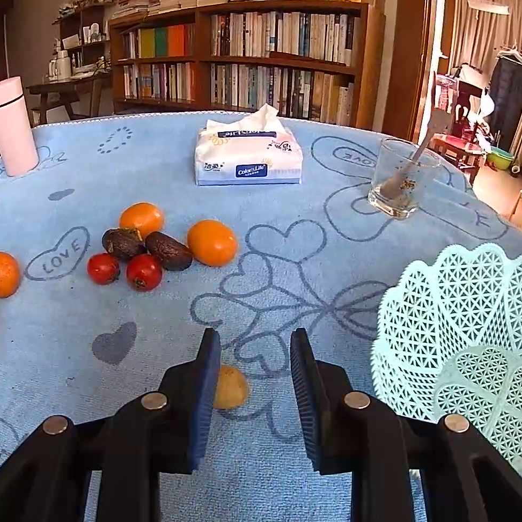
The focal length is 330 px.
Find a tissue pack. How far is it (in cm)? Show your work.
Location: (251, 151)
Edge pixels: (195, 147), (297, 143)
Apparent size = √((297 − 195)² + (147 − 143)²) = 102 px
Physical size ≈ 12.2 cm
Distance = focal length × physical size / apparent size = 330 × 12.2 / 102 = 39.5 cm
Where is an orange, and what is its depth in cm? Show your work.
Location: (212, 242)
Edge pixels: (187, 243), (236, 243)
Apparent size = 236 − 187 = 49 px
Physical size ≈ 4.1 cm
Distance = focal length × physical size / apparent size = 330 × 4.1 / 49 = 27.6 cm
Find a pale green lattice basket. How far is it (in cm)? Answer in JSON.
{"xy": [495, 339], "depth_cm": 19.9}
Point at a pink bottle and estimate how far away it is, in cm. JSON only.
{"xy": [4, 97], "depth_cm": 34.3}
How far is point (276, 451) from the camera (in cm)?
15.7
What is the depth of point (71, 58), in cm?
201.5
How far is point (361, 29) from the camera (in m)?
0.898
